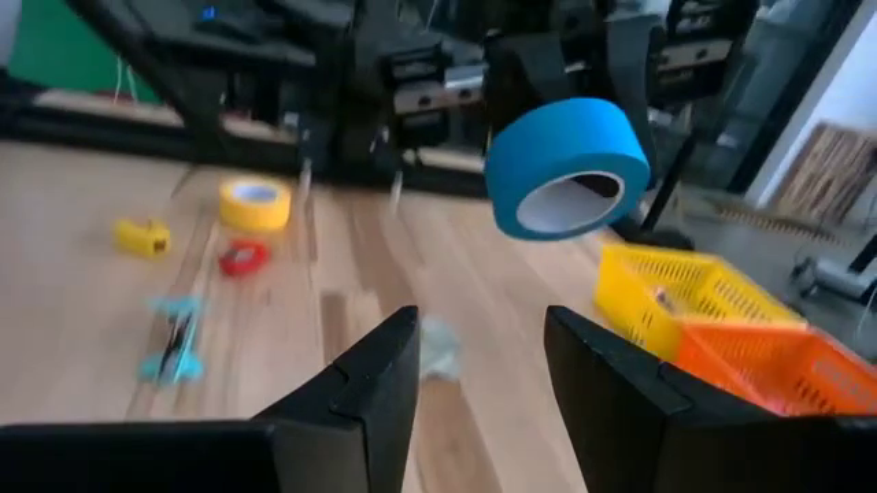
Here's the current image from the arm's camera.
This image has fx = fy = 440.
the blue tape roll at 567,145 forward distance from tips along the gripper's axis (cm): 5
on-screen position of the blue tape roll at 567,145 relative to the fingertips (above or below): above
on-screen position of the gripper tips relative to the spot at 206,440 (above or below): above
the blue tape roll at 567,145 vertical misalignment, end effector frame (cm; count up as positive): 4
